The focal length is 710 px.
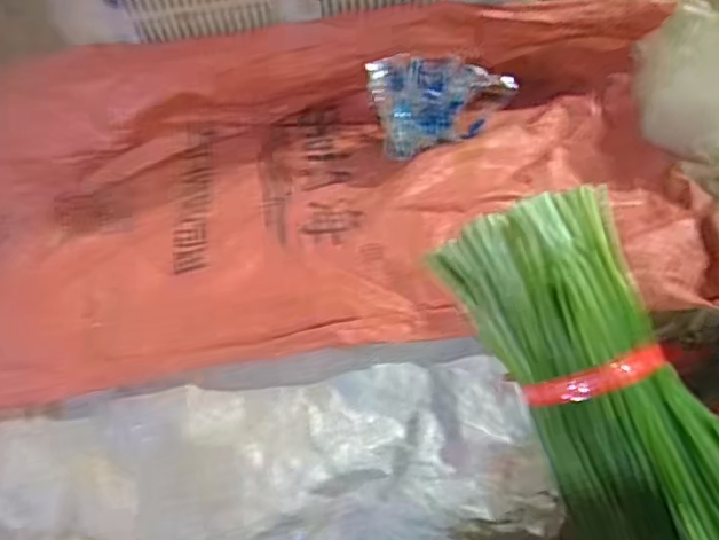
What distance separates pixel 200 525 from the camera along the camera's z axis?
0.64 meters

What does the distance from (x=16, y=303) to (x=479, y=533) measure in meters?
0.53

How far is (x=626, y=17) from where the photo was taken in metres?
0.84

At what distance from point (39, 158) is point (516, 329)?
0.71 metres

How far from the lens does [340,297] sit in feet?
2.32

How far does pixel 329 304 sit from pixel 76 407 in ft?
0.88

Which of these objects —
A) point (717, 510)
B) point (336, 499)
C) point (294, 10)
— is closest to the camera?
point (717, 510)

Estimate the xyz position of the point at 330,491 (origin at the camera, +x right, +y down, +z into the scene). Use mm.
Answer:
(-27, 205, 655)

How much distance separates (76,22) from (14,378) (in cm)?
43.0

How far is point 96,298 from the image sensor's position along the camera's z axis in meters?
0.74

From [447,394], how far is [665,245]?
27.0cm

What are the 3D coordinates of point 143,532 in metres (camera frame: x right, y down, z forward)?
(-0.195, 0.237, 0.631)

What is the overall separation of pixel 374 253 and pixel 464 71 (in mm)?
225

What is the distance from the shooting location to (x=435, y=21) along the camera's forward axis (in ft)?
2.77

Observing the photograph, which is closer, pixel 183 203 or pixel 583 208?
pixel 583 208

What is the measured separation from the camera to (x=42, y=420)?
2.216 feet

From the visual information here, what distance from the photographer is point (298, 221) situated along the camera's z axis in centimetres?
76.0

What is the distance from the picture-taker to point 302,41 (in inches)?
33.56

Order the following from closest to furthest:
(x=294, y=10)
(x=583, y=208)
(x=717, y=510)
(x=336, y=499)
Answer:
1. (x=717, y=510)
2. (x=583, y=208)
3. (x=336, y=499)
4. (x=294, y=10)

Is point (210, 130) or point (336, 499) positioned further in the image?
point (210, 130)

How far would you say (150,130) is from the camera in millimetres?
880

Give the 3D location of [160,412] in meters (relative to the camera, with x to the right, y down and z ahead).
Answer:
(-0.191, 0.137, 0.671)

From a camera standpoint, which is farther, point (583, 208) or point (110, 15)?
point (110, 15)
